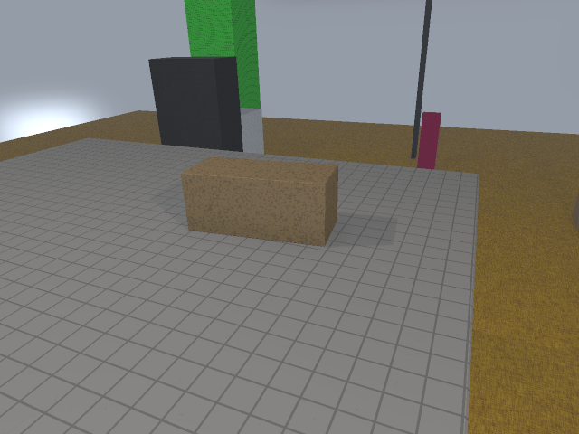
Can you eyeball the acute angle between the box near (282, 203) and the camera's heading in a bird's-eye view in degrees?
roughly 72 degrees
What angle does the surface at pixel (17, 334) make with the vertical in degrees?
roughly 90 degrees
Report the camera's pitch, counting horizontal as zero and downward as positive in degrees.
roughly 24 degrees
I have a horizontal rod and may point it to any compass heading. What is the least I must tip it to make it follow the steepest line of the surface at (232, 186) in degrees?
roughly 90 degrees
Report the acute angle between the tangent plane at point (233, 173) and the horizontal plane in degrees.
roughly 2 degrees
